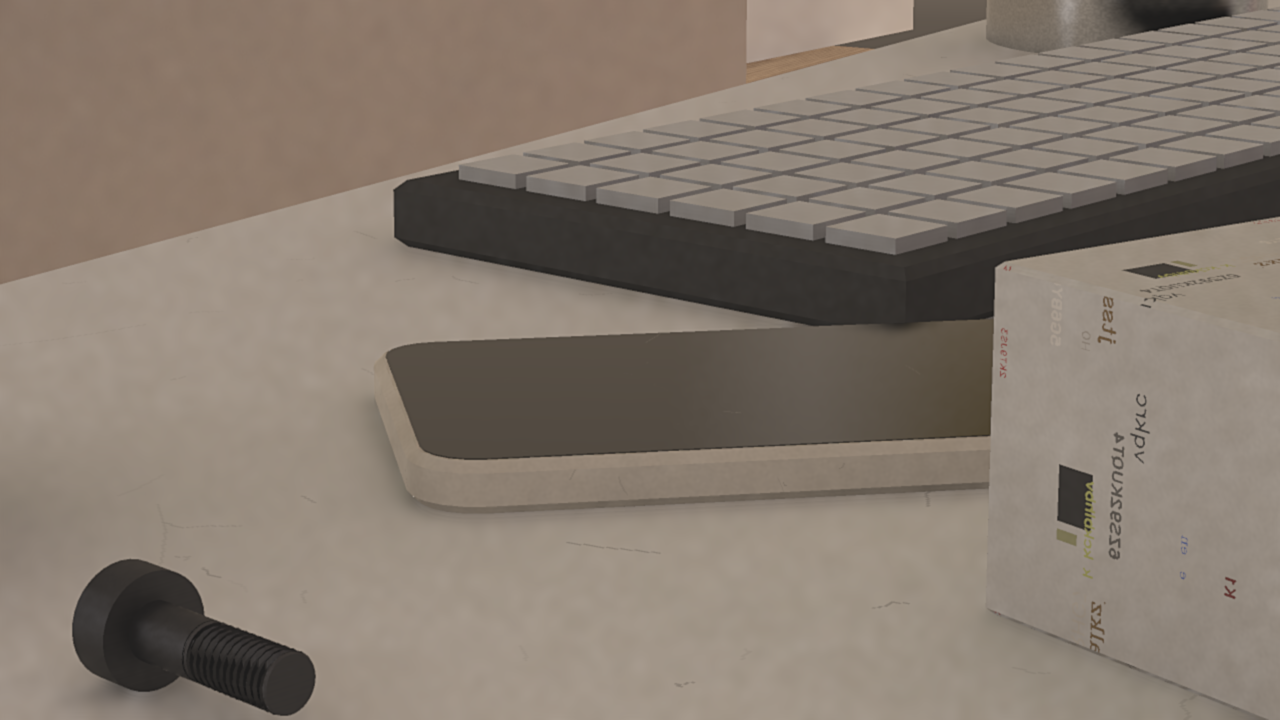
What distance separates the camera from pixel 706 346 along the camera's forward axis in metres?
0.506

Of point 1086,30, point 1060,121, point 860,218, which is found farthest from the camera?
point 1086,30

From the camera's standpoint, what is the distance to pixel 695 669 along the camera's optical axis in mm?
378

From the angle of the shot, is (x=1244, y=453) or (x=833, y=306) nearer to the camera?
(x=1244, y=453)

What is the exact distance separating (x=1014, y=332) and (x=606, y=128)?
385 millimetres

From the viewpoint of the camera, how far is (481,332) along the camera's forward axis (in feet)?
1.808

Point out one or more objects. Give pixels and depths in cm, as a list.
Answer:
- bolt (174, 639): 36.0 cm

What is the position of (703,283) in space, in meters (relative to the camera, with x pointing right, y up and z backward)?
(0.012, 0.014, -0.569)

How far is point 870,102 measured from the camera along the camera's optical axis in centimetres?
69.7

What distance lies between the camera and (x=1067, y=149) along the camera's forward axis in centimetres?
63.7

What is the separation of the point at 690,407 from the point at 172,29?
652 millimetres

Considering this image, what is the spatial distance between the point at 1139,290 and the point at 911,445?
0.277ft

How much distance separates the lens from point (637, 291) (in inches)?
22.96

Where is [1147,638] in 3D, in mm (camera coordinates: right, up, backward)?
(62, -34, -374)

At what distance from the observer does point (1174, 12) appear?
34.39 inches

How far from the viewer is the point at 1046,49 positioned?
0.886 m

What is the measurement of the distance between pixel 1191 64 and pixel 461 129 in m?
0.537

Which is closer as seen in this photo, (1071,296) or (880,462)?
(1071,296)
